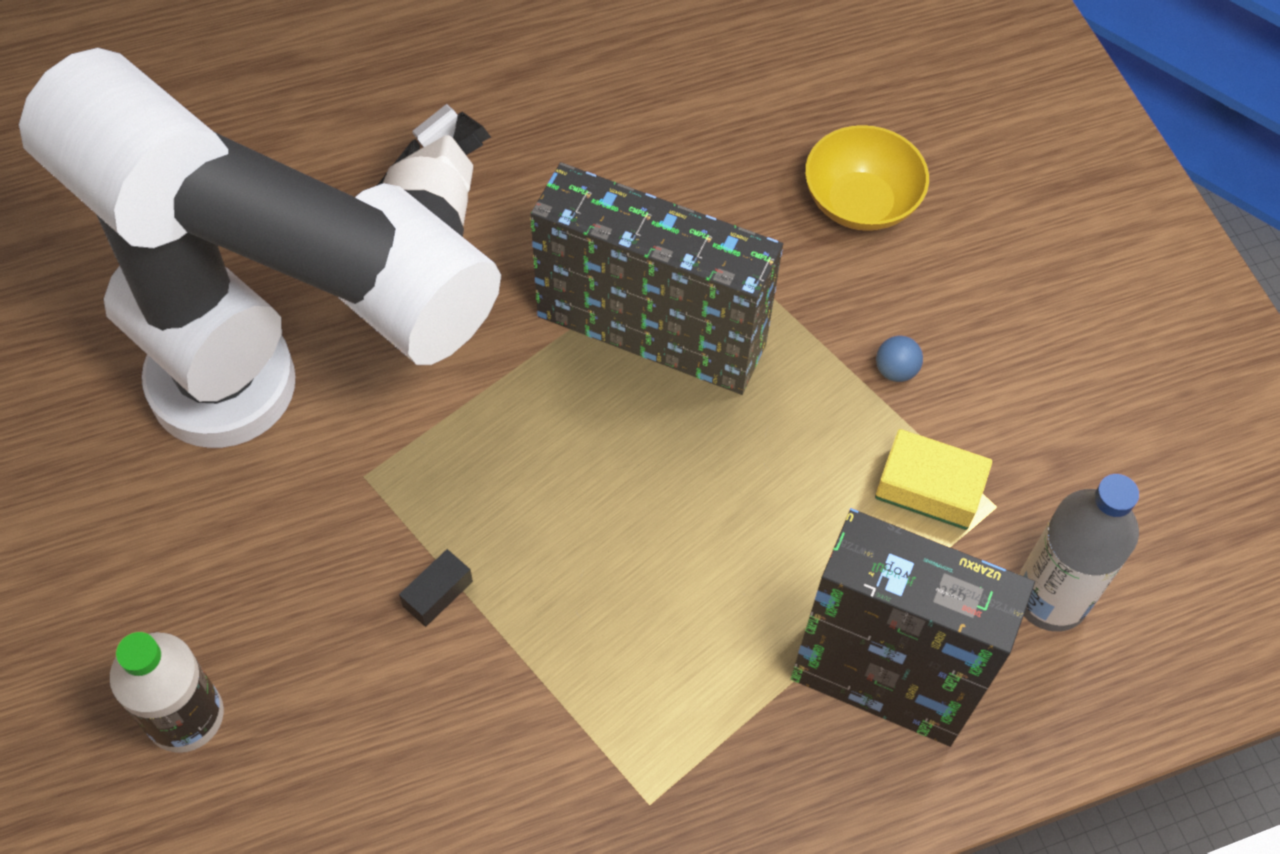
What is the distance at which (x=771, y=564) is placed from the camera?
1.366 metres

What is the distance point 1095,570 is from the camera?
1226 millimetres

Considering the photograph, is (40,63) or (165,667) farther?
(40,63)

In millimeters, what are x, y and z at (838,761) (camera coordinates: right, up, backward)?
(163, -274, -1284)

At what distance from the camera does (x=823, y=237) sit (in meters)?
1.535

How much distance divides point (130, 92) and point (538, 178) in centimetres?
52.2

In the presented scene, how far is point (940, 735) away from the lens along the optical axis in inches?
50.31

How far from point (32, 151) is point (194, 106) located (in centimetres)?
48.1

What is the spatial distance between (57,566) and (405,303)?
42.0 cm

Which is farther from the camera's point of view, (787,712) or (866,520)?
(787,712)

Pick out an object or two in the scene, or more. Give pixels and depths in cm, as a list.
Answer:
- box (909, 627): 113.1 cm

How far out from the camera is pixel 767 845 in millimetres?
1250

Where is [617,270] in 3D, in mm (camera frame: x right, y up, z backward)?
(-19, 135, -1357)

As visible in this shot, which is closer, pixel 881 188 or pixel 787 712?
pixel 787 712

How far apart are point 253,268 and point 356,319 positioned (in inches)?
4.65

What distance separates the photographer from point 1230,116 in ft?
8.183

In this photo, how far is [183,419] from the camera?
4.546 ft

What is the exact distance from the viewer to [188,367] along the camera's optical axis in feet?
4.210
